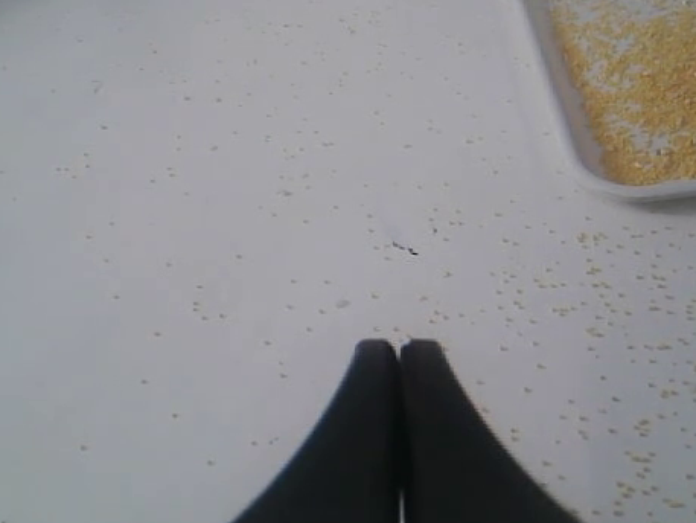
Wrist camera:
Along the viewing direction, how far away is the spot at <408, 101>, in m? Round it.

I'd estimate 0.41 m.

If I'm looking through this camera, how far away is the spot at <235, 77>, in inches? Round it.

Approximately 18 in.

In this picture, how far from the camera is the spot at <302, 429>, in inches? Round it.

I'd say 11 in.

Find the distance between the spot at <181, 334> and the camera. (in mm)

About 323 mm.

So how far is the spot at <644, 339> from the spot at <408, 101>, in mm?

roughly 190 mm

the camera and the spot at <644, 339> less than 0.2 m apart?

no

